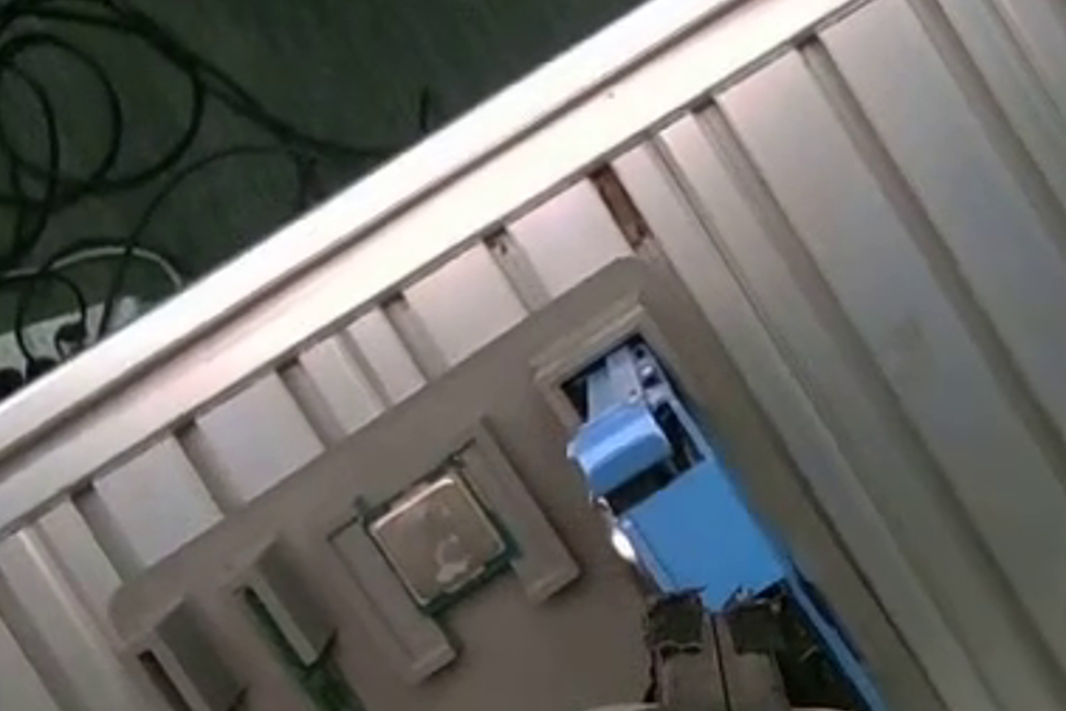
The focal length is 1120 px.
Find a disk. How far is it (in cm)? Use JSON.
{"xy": [703, 545], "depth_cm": 20.6}
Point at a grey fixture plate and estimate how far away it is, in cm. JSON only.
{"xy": [554, 337], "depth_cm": 35.7}
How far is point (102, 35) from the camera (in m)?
1.19
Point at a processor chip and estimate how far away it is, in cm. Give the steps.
Location: (441, 534)
Edge pixels: (409, 494), (470, 586)
Apparent size = sqrt((470 - 409)^2 + (586 - 494)^2) = 110 px
Actual size ≈ 3.5 cm
Depth = focal length * actual size / apparent size = 1120 * 3.5 / 110 = 35.6 cm
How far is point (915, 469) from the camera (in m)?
0.37
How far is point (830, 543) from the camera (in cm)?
36.0
